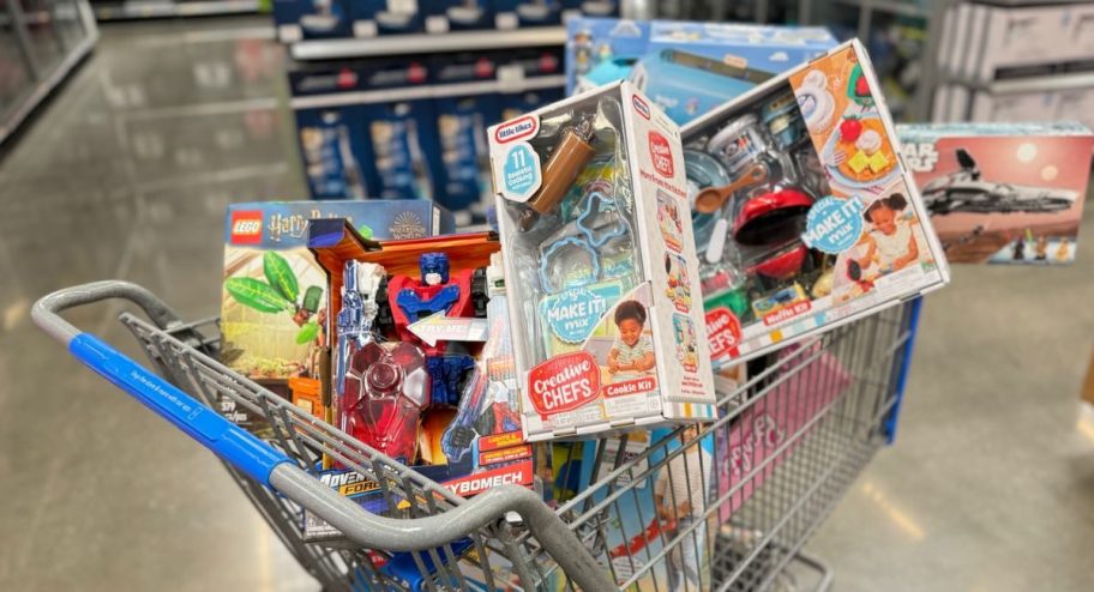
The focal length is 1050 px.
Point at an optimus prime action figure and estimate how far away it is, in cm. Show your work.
Position in the image: (409, 361)
Endpoints: (376, 447), (428, 253)
Span in the image = √((428 - 376)² + (447 - 253)²) = 201 px
Physical span ≈ 19.2 cm
Distance = focal length × physical span / span in the image = 1050 × 19.2 / 201 = 100.3 cm
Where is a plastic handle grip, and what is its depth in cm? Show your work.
Position in the image: (179, 408)
Endpoints: (73, 338), (272, 467)
Span in the image = √((272 - 73)² + (467 - 338)²) = 237 px
Physical span ≈ 20.4 cm
Distance = focal length × physical span / span in the image = 1050 × 20.4 / 237 = 90.4 cm
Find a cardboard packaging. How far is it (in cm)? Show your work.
Position in the image: (600, 265)
Endpoints: (578, 96), (621, 427)
Span in the image = √((621 - 578)² + (427 - 96)²) = 334 px
Physical span ≈ 30.6 cm
Distance = focal length × physical span / span in the image = 1050 × 30.6 / 334 = 96.2 cm
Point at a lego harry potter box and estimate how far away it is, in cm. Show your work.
Position in the image: (295, 282)
Endpoints: (223, 361), (372, 200)
Span in the image = √((372 - 223)² + (361 - 200)²) = 219 px
Physical span ≈ 23.4 cm
Distance = focal length × physical span / span in the image = 1050 × 23.4 / 219 = 112.2 cm
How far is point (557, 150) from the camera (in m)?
1.00
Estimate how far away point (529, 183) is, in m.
0.99
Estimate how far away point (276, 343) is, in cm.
110.4
